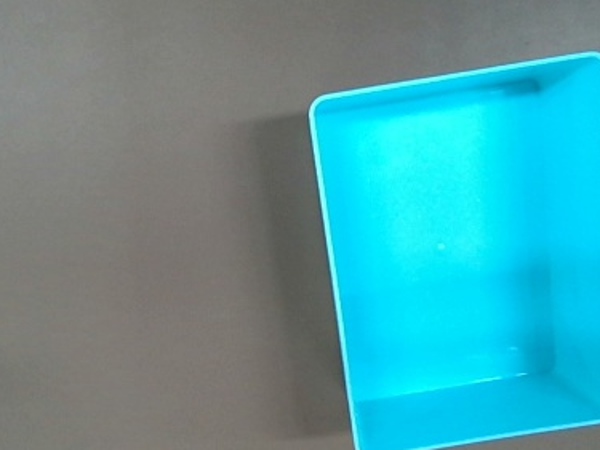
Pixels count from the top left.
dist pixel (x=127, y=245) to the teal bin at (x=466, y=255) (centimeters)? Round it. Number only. 34
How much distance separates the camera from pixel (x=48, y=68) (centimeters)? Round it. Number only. 58
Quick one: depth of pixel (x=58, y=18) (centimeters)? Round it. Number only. 58
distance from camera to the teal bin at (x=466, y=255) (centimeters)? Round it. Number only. 63
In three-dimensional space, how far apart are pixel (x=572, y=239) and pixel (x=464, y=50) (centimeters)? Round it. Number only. 20
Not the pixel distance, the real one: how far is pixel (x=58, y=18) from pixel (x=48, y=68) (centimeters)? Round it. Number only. 5
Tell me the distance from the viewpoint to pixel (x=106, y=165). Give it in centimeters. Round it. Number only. 60
